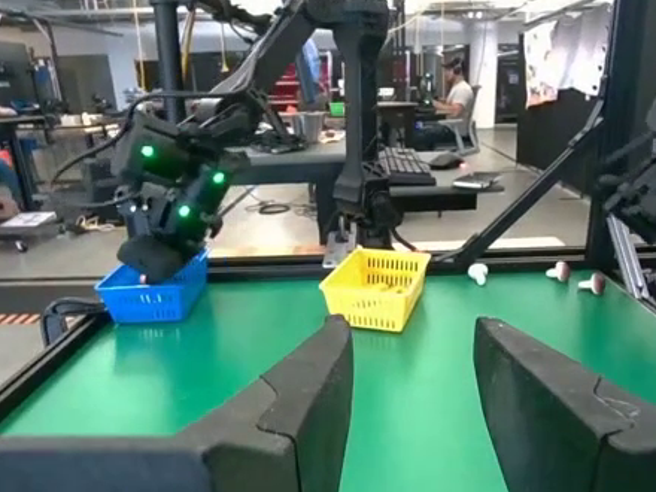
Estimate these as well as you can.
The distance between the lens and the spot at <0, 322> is 2.62 metres.
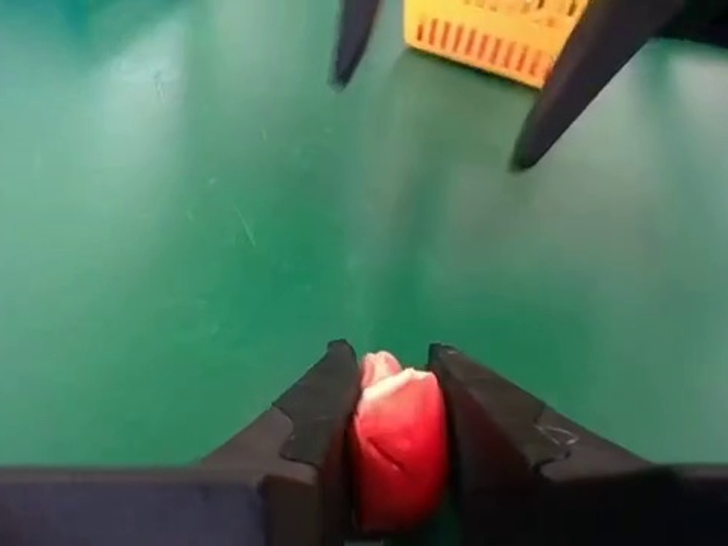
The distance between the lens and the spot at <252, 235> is 0.14 metres.
